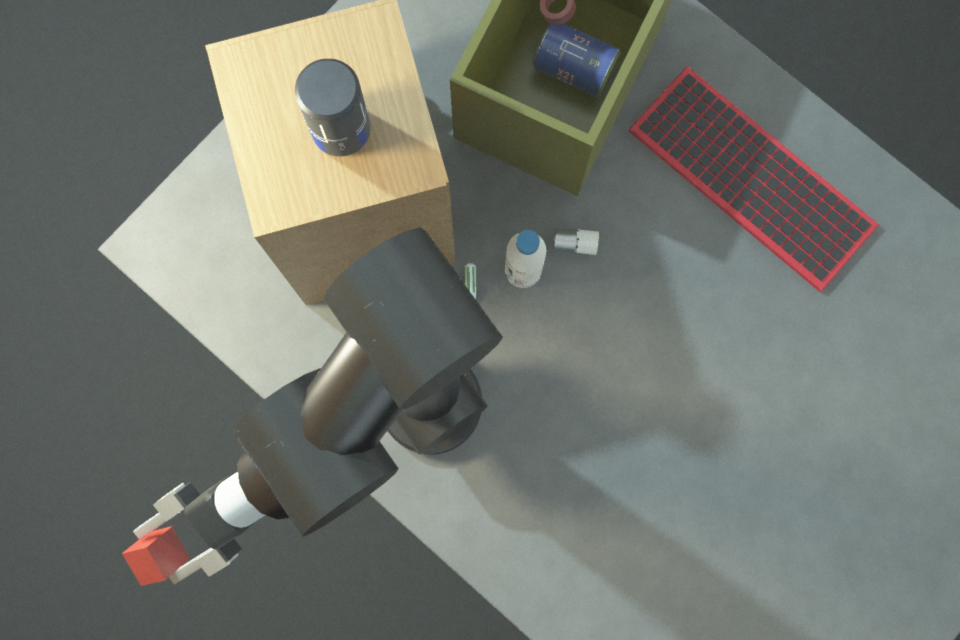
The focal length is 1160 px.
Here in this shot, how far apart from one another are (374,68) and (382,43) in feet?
0.101

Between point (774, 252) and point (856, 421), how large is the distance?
0.858 feet

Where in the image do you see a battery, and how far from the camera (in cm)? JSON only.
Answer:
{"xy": [576, 241], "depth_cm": 162.2}

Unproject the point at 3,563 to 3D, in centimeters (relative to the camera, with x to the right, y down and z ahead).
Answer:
(-100.1, 51.1, 243.2)

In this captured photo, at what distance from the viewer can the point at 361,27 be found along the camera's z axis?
1.304m

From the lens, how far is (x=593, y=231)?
1.633m

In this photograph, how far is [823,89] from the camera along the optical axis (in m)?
2.625

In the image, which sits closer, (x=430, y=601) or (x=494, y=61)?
(x=494, y=61)

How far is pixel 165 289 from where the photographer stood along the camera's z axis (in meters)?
1.642

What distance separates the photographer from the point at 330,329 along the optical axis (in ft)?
5.355

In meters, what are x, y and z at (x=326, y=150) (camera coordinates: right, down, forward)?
(-0.167, -0.184, 1.261)

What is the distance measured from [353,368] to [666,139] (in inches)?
32.46

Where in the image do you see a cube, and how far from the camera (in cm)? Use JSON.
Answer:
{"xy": [156, 556], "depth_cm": 123.4}

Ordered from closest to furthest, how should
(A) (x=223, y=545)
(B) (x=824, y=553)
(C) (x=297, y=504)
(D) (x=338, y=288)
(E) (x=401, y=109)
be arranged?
(D) (x=338, y=288)
(C) (x=297, y=504)
(A) (x=223, y=545)
(E) (x=401, y=109)
(B) (x=824, y=553)

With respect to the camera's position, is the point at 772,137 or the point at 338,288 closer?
the point at 338,288

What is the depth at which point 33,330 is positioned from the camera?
252.2cm

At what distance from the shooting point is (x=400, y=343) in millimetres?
956

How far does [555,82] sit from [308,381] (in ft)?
2.632

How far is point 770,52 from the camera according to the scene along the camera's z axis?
2.641 m
